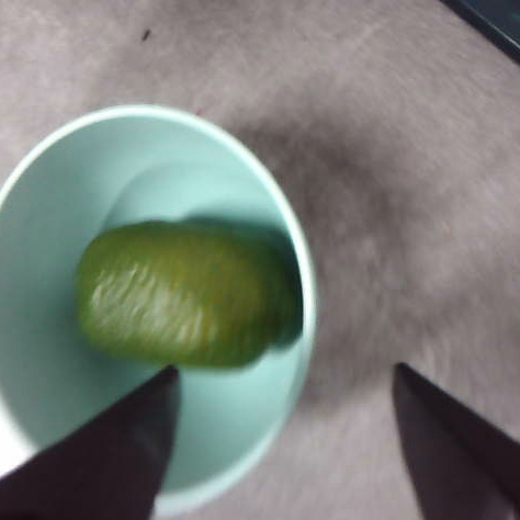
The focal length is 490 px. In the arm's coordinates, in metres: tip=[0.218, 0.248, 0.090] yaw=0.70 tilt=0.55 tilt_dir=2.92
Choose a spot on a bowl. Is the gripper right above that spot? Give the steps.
Bowl: at (56, 174)
Going straight down, the gripper lands at: (307, 370)
Error right in the image ≈ -0.088 m
Error up in the image ≈ 0.061 m
Image right, in the arm's axes = (cos(yaw), sin(yaw)) = (cos(0.70), sin(0.70)) = (0.765, 0.644)
Image up, in the arm's axes = (-sin(yaw), cos(yaw)) = (-0.644, 0.765)
Move = error right × image right + error up × image up = -0.088 × (0.765, 0.644) + 0.061 × (-0.644, 0.765) = (-0.107, -0.010) m
Goal = tip + move = (0.218, 0.248) + (-0.107, -0.010) = (0.111, 0.238) m
Distance to move = √((-0.107)² + (-0.010)²) = 0.107 m
Lined up (within 0.02 m)? 0.107 ≥ 0.02, so no
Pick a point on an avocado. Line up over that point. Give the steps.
Avocado: at (181, 295)
Going straight down, the gripper lands at: (307, 370)
Error right in the image ≈ -0.040 m
Error up in the image ≈ 0.021 m
Image right, in the arm's axes = (cos(yaw), sin(yaw)) = (cos(0.70), sin(0.70)) = (0.765, 0.644)
Image up, in the arm's axes = (-sin(yaw), cos(yaw)) = (-0.644, 0.765)
Move = error right × image right + error up × image up = -0.040 × (0.765, 0.644) + 0.021 × (-0.644, 0.765) = (-0.044, -0.010) m
Goal = tip + move = (0.218, 0.248) + (-0.044, -0.010) = (0.174, 0.238) m
Distance to move = √((-0.044)² + (-0.010)²) = 0.045 m
Lined up already (within 0.02 m)? 0.045 ≥ 0.02, so no
